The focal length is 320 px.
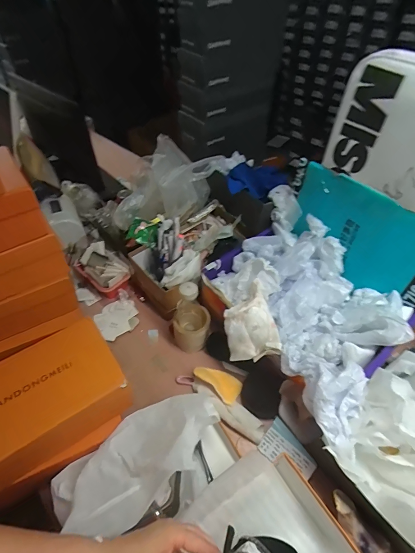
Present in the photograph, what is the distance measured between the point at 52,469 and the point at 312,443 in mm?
471

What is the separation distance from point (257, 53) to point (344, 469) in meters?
1.13

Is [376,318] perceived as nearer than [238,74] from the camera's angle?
Yes

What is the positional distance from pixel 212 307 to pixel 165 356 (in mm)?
173

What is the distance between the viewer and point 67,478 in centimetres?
51.9

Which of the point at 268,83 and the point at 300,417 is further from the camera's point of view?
the point at 268,83

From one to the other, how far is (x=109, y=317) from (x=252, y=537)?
1.834 ft

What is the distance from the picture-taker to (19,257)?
50.3 cm

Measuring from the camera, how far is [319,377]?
528 millimetres

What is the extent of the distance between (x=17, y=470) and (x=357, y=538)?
1.797 ft

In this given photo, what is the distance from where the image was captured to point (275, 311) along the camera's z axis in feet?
2.36

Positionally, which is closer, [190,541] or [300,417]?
[190,541]

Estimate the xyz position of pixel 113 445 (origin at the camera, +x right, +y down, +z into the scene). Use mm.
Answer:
(-159, 286, 535)

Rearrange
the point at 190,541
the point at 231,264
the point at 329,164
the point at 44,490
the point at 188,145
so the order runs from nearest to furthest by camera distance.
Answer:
the point at 190,541, the point at 44,490, the point at 329,164, the point at 231,264, the point at 188,145

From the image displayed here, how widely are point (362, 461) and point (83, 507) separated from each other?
47.6cm

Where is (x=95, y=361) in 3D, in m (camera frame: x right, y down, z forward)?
(-0.196, 0.149, 0.550)

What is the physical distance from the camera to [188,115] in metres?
1.12

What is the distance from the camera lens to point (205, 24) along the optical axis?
92.8 centimetres

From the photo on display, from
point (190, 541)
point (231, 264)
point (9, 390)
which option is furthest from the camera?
point (231, 264)

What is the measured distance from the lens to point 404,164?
57.5 centimetres

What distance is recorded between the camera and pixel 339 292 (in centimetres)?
68.5

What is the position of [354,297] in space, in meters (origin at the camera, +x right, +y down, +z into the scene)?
(0.339, 0.049, 0.744)

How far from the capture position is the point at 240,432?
0.62 meters
